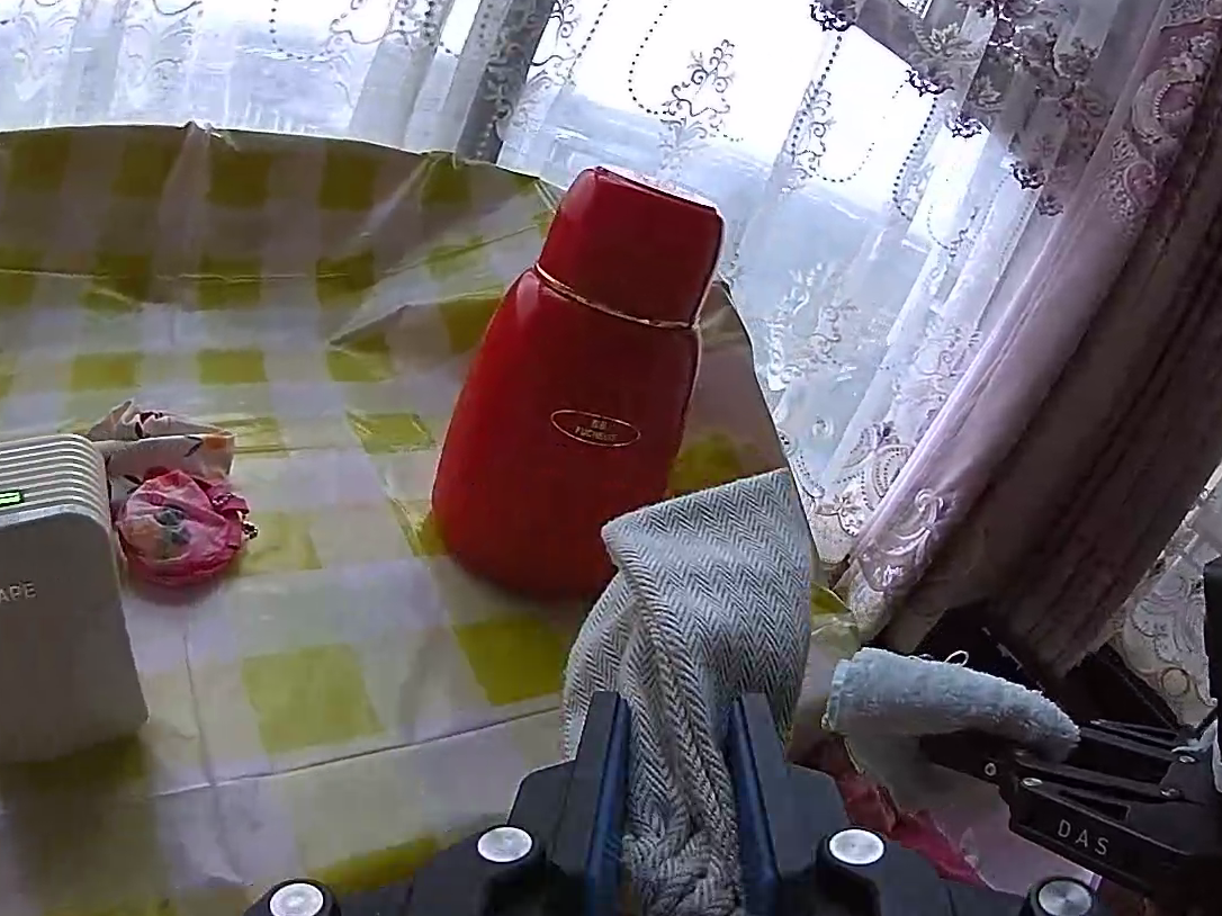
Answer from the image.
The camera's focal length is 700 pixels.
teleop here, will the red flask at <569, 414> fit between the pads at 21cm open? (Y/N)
Y
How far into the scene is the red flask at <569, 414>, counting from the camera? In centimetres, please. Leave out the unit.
33.5
